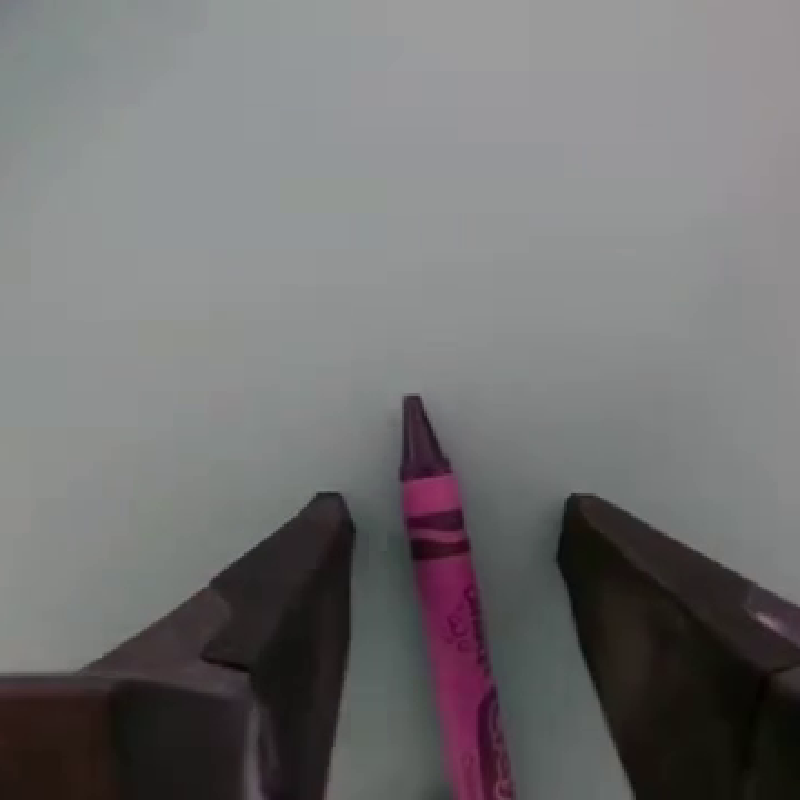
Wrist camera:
What side-to-side motion aligns the claw with the purple crayon (inches)? left: 0.1 inches
